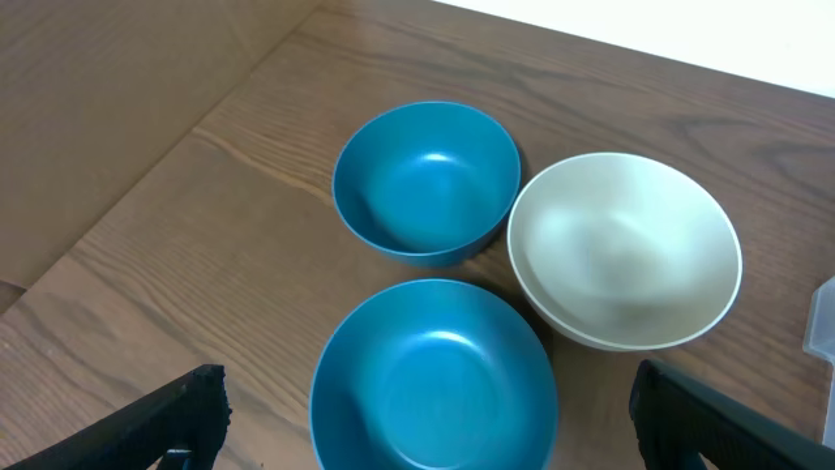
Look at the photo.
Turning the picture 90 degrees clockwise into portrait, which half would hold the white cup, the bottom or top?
Bottom.
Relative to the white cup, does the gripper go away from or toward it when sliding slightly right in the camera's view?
Toward.
